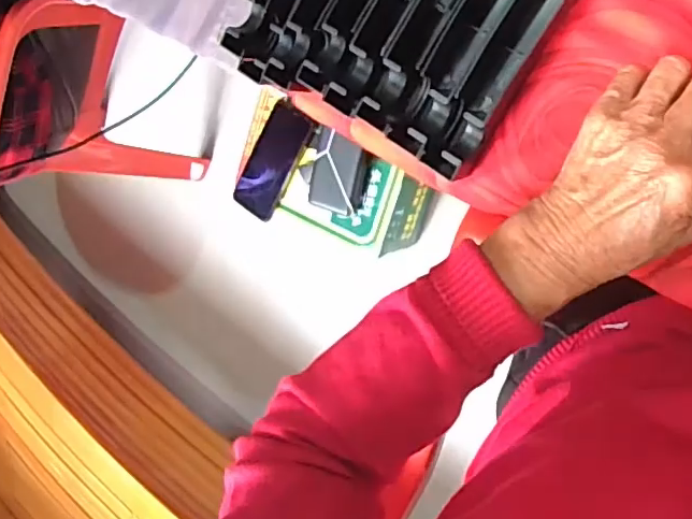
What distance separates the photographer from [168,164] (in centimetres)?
128.2

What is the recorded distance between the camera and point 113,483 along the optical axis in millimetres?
1050

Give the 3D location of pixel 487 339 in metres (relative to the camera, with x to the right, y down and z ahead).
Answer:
(0.068, 0.038, 0.310)

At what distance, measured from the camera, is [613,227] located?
28.4cm

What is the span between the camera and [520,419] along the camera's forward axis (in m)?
0.385

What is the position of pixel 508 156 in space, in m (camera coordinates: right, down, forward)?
(0.091, -0.059, 0.367)

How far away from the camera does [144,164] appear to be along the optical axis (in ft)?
4.334

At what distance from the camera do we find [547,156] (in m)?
0.356

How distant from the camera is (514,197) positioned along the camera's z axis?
36.9 cm

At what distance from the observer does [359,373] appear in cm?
32.2

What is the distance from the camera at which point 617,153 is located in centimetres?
27.9

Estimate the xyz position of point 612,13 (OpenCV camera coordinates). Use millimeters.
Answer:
(136, -138, 324)
